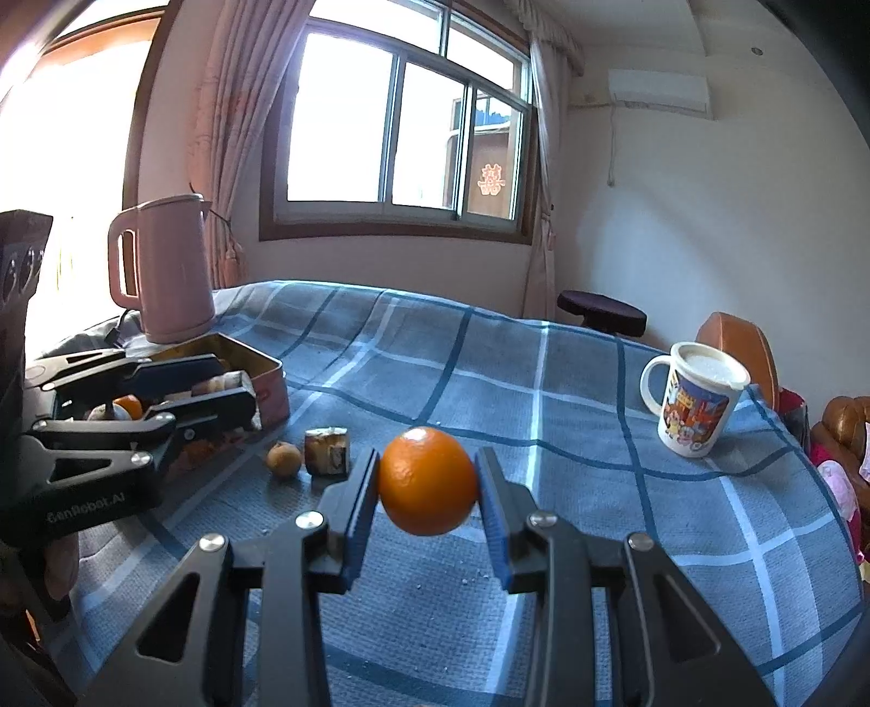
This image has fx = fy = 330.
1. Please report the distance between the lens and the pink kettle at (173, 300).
About 15.6 inches.
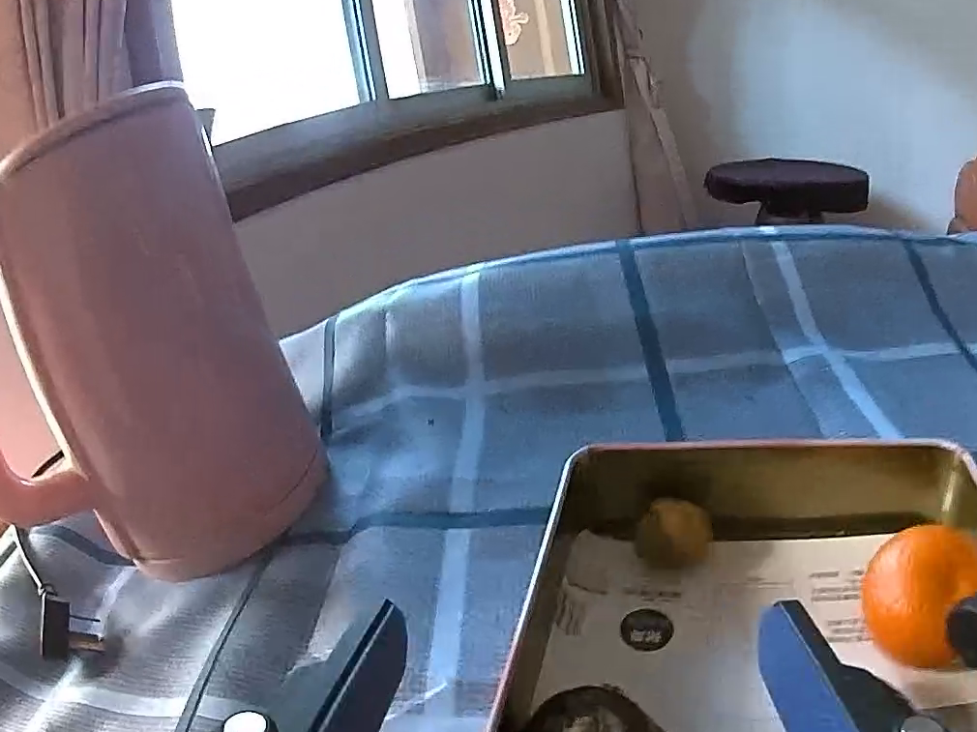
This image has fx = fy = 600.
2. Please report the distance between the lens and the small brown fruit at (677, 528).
About 8.2 inches.
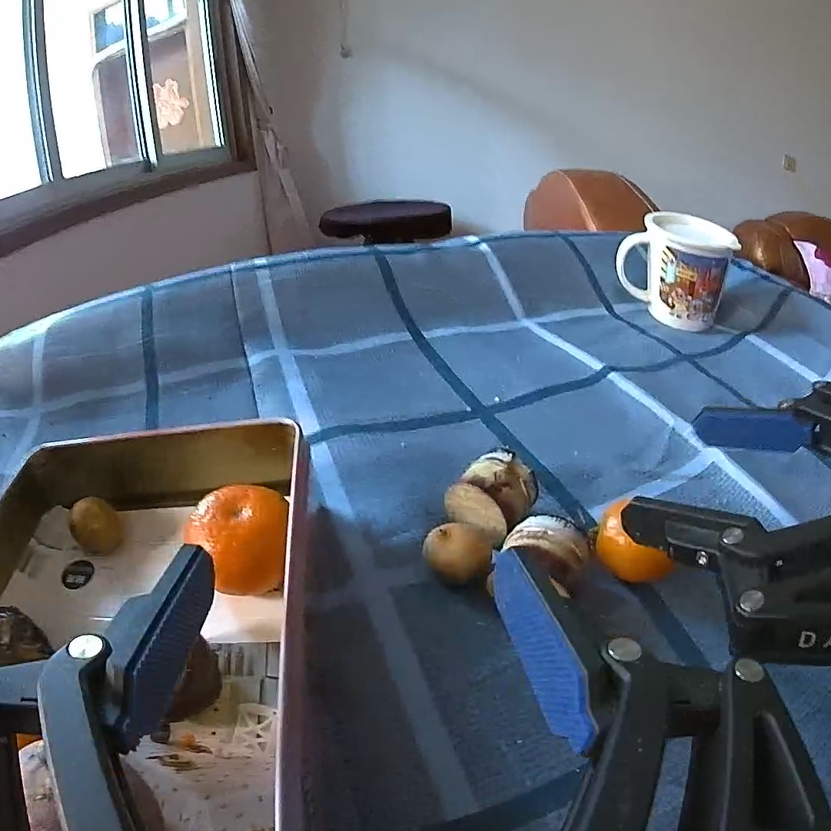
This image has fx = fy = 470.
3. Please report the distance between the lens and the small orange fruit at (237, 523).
About 6.7 inches.
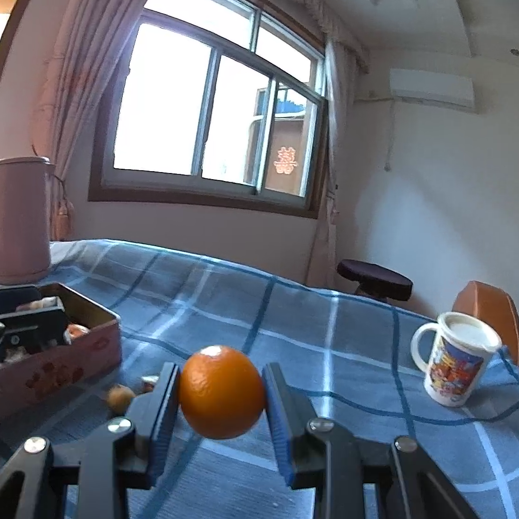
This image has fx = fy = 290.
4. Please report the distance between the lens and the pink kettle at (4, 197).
About 14.7 inches.
